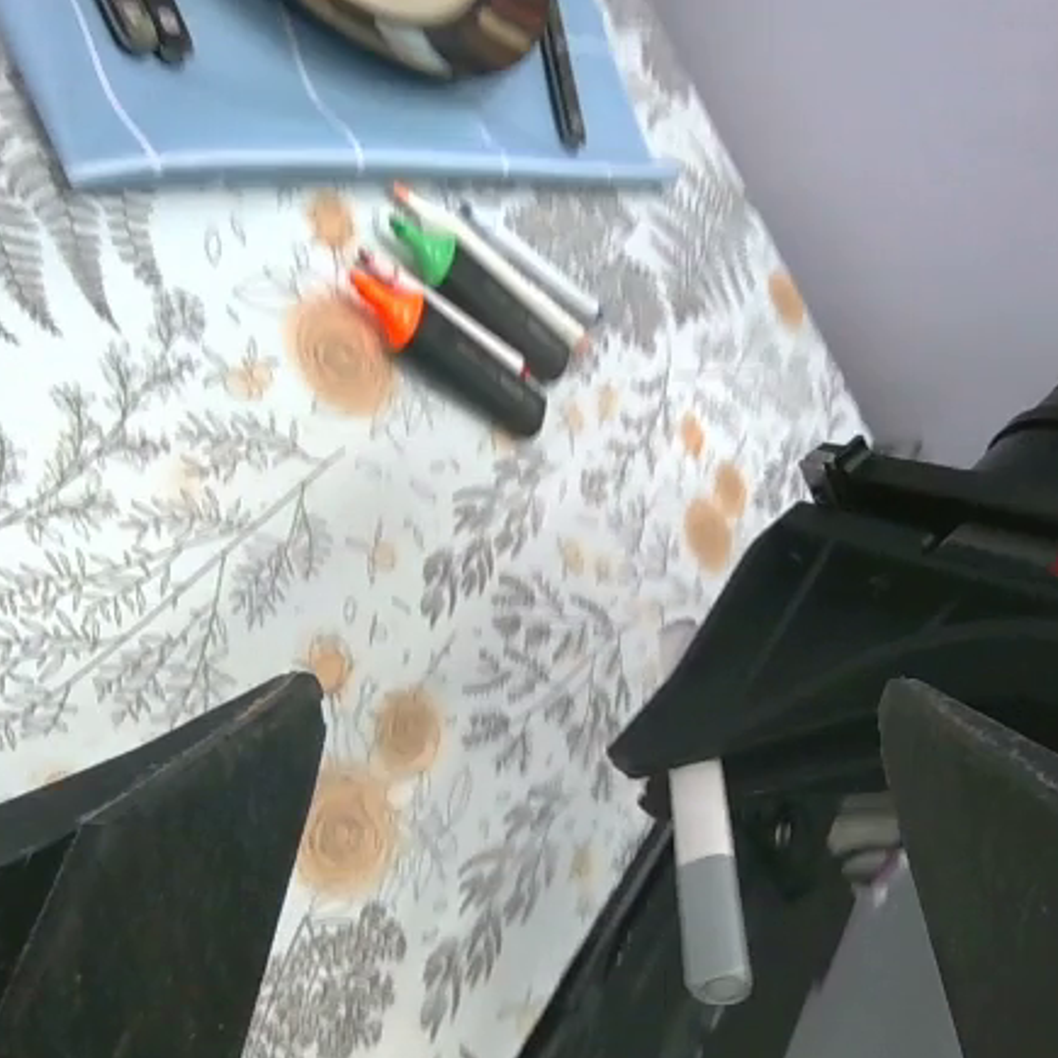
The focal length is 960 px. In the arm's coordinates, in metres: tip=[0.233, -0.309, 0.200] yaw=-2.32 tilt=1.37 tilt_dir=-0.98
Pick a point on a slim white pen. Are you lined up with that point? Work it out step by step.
Slim white pen: at (499, 237)
Spot straight below the gripper: (119, 815)
Error right in the image ≈ 0.112 m
Error up in the image ≈ 0.271 m
Image right, in the arm's axes = (cos(yaw), sin(yaw)) = (cos(-2.32), sin(-2.32)) = (-0.681, -0.732)
Image up, in the arm's axes = (-sin(yaw), cos(yaw)) = (0.732, -0.681)
Move = error right × image right + error up × image up = 0.112 × (-0.681, -0.732) + 0.271 × (0.732, -0.681) = (0.122, -0.267) m
Target = tip + move = (0.233, -0.309) + (0.122, -0.267) = (0.355, -0.576) m
Distance to move = √(0.122² + (-0.267)²) = 0.294 m
Lined up (within 0.02 m)? 0.294 ≥ 0.02, so no
